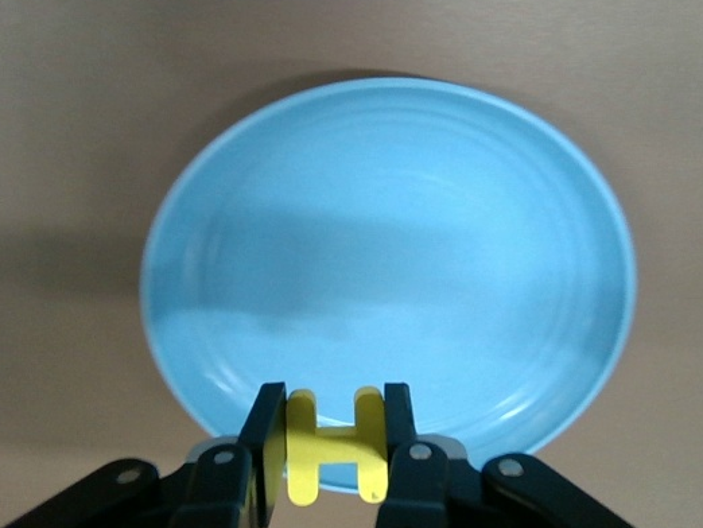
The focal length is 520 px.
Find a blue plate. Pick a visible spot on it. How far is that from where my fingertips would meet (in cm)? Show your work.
Where the fingertips would meet: at (334, 408), depth ≈ 16.4 cm
Blue plate: at (376, 231), depth ≈ 21.6 cm
Ahead = object depth − fingertip depth = 21.6 − 16.4 = 5.2 cm
Right of the fingertips ≈ 1.4 cm
Down from the fingertips ≈ -5.5 cm
Distance = √(ahead² + right² + down²) = √(5.2² + 1.4² + (-5.5)²) = 7.7 cm
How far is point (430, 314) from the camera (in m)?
0.232
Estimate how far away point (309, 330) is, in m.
0.234
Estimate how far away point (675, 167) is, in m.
0.211
